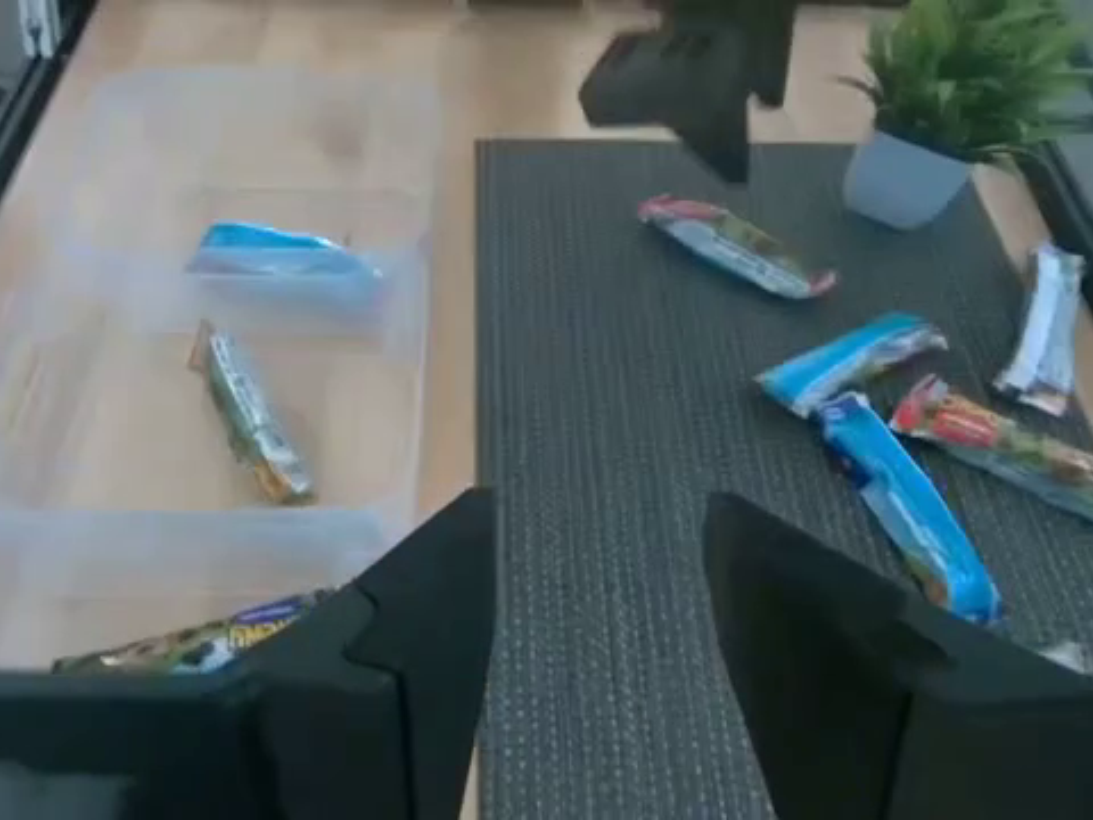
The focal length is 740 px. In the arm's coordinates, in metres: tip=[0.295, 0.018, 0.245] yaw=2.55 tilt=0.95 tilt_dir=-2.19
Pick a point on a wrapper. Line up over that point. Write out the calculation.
Wrapper: pixel (1041, 465)
Spot straight below the gripper: (533, 777)
Offset right in the image ≈ 0.271 m
Offset up in the image ≈ 0.147 m
Image right, in the arm's axes = (cos(yaw), sin(yaw)) = (cos(2.55), sin(2.55)) = (-0.830, 0.558)
Image up, in the arm's axes = (-sin(yaw), cos(yaw)) = (-0.558, -0.830)
Move = offset right * image right + offset up * image up = 0.271 * (-0.830, 0.558) + 0.147 * (-0.558, -0.830) = (-0.307, 0.029) m
Goal = tip + move = (0.295, 0.018) + (-0.307, 0.029) = (-0.012, 0.047) m
Distance to move = sqrt((-0.307)^2 + 0.029^2) = 0.308 m
Lined up already (within 0.02 m)? 0.308 >= 0.02, so no
